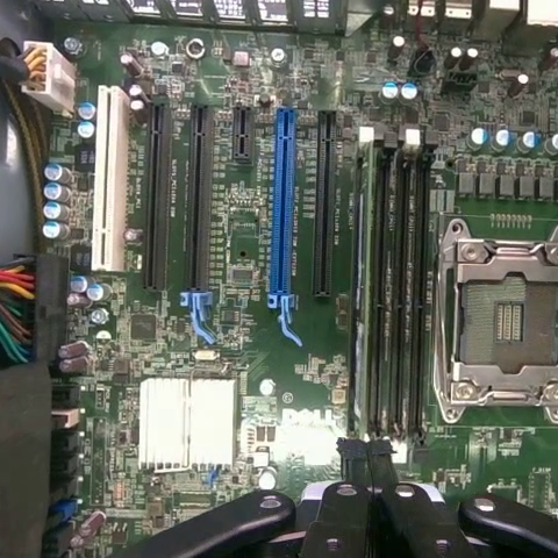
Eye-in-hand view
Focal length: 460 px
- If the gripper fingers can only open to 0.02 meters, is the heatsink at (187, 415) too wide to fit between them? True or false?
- True.
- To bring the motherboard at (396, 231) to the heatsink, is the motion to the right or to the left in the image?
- Left.
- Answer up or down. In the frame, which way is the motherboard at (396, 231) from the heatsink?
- Up.
